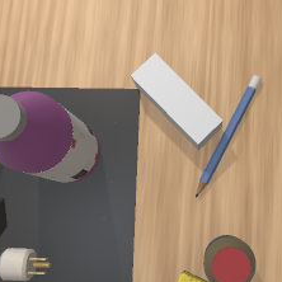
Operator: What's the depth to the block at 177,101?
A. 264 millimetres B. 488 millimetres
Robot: B
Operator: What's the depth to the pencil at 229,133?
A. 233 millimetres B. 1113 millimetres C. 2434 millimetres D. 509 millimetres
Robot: D
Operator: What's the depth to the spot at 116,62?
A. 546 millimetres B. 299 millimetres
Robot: A
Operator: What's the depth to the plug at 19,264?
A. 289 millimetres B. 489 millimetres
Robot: B
